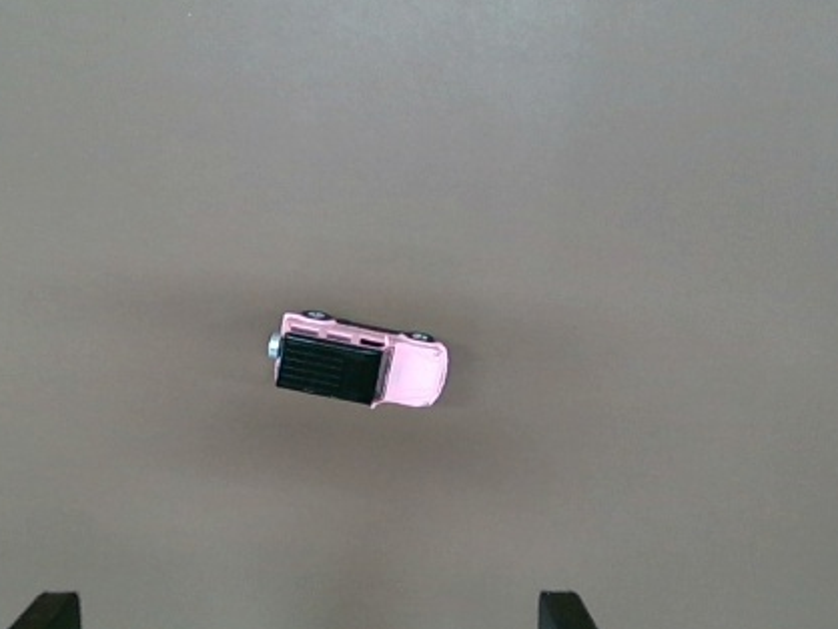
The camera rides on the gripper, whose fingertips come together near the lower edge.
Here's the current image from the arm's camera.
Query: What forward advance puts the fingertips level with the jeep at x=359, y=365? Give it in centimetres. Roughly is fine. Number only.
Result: 38
